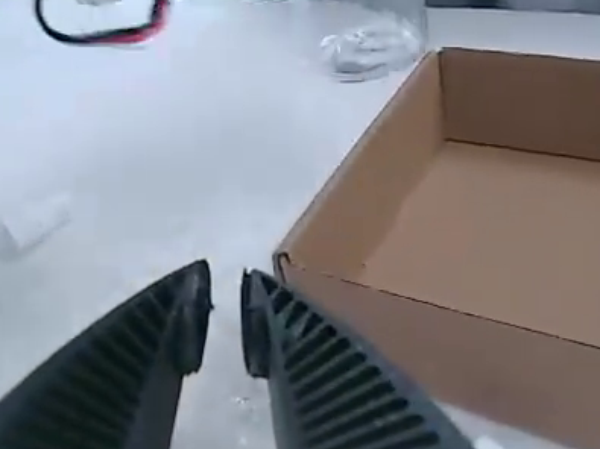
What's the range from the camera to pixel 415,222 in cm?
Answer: 31.6cm
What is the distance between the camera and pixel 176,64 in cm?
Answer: 49.4cm
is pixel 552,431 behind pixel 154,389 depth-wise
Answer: Yes
